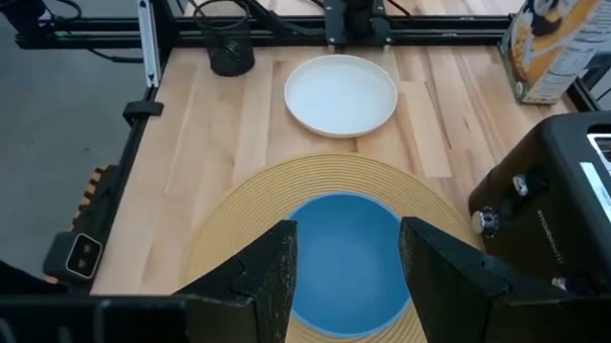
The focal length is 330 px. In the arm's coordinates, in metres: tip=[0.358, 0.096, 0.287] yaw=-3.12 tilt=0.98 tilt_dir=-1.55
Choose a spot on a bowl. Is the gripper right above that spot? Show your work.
Bowl: at (352, 294)
Where the gripper would land: (331, 337)
Gap right in the image ≈ 0.024 m
Gap up in the image ≈ 0.047 m
Image right, in the arm's axes = (cos(yaw), sin(yaw)) = (cos(-3.12), sin(-3.12)) = (-1.000, -0.022)
Image up, in the arm's axes = (-sin(yaw), cos(yaw)) = (0.022, -1.000)
Move = gap right × image right + gap up × image up = 0.024 × (-1.000, -0.022) + 0.047 × (0.022, -1.000) = (-0.023, -0.048) m
New position = tip + move = (0.358, 0.096) + (-0.023, -0.048) = (0.335, 0.048) m
Length of the move = √((-0.023)² + (-0.048)²) = 0.053 m
Lined up (within 0.02 m)? 0.053 ≥ 0.02, so no
